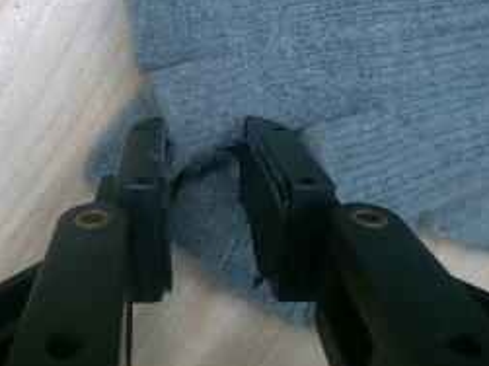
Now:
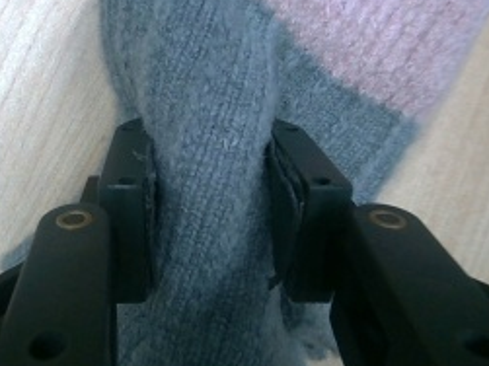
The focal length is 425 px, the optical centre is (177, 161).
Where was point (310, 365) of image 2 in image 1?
hidden
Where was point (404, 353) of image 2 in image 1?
on the gripper
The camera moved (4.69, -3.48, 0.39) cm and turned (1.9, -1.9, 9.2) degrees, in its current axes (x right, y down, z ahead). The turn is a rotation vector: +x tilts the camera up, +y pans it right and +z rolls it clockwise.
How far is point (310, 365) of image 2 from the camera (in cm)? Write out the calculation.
Same point in image 1: hidden, so can't triangulate
Depth by eye ≈ 10.2 cm
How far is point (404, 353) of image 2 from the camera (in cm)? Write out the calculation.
Same point in image 1: it moves with the camera, so can't triangulate
Depth by eye ≈ 5.4 cm
